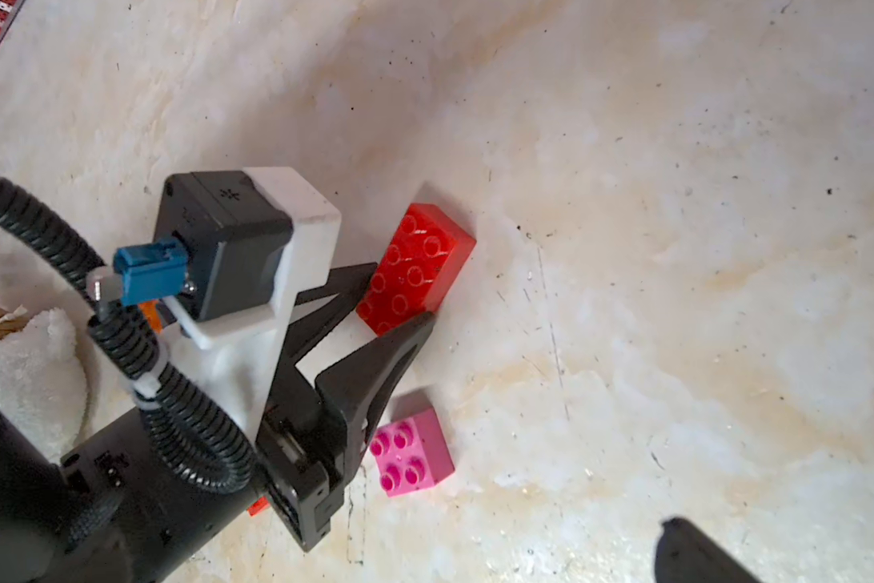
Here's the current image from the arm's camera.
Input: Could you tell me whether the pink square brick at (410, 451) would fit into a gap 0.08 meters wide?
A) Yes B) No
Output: A
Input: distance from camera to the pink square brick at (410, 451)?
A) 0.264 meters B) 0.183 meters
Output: A
